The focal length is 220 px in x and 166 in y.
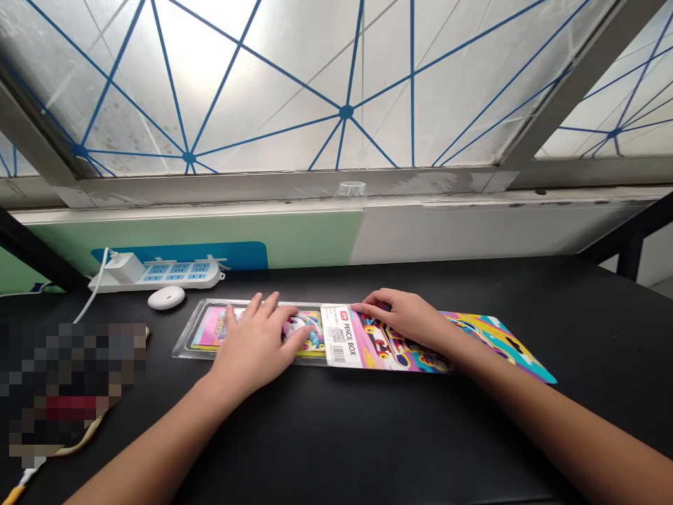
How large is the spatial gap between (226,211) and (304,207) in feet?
0.50

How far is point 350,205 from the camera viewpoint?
1.391 ft

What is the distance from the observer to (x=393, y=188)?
1.590 ft

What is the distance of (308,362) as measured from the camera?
0.27 metres

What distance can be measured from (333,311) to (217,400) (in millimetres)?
202

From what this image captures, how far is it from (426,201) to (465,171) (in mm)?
116

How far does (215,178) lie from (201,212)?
0.09 meters

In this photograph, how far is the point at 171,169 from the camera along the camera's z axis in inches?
12.97

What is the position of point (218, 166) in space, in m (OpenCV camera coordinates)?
(-0.205, -0.204, 0.351)

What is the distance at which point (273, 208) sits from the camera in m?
0.41

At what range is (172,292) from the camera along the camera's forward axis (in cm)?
33.2

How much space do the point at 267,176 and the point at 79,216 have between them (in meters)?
0.37

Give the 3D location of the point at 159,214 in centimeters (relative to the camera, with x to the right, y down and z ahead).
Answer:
(-33.0, -9.7, 35.0)

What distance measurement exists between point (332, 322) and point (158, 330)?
27.4cm

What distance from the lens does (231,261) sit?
45.1cm

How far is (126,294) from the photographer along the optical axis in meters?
0.34

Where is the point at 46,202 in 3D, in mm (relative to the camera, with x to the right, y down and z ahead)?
(-532, -125, 291)

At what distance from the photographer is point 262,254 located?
0.46 meters
